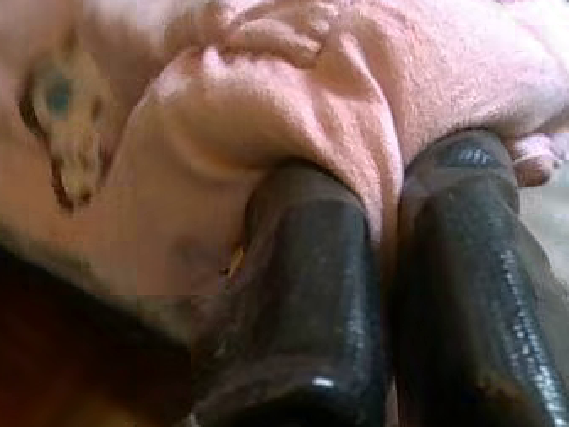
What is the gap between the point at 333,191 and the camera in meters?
0.07

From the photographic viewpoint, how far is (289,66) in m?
0.09

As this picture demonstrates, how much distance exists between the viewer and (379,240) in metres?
0.07

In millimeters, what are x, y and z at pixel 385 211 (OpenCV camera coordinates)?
(11, 0, 72)

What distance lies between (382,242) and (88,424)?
87.1cm

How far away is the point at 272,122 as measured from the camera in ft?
0.27

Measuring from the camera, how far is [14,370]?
0.89 metres

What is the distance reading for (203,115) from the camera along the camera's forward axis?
8.9 cm

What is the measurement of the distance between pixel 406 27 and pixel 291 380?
0.158ft

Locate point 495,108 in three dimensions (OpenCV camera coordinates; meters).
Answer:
(0.028, -0.014, 0.088)

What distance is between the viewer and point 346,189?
0.07 m

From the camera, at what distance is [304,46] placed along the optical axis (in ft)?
0.30

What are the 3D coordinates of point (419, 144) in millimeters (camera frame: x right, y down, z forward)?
(16, -8, 81)

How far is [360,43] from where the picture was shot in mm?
88
